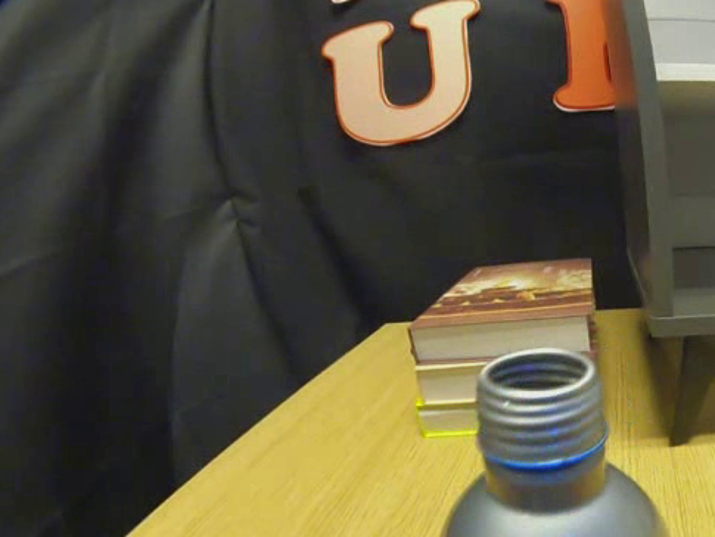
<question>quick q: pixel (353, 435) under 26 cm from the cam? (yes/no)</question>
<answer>No</answer>
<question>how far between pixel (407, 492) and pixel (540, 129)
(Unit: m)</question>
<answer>0.639 m</answer>
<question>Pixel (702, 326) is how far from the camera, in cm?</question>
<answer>23.2 cm</answer>
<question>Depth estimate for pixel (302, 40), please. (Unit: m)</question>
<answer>0.913 m</answer>
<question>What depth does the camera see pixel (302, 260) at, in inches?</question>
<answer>39.4 in</answer>
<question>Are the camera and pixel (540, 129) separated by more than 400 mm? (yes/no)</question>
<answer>Yes</answer>
